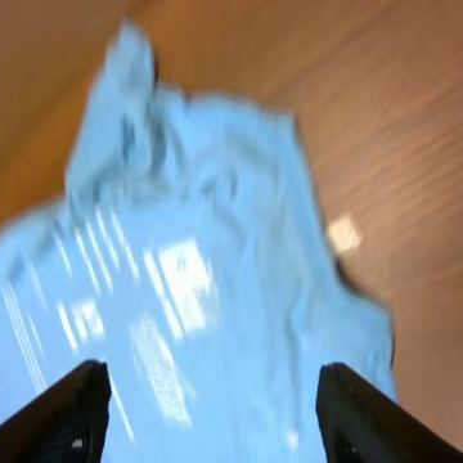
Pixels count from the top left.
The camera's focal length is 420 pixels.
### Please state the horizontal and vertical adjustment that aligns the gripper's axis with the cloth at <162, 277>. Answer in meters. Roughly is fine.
Left 0.06 m, down 0.16 m.

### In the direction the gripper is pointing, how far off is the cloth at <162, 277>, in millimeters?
Roughly 319 mm.

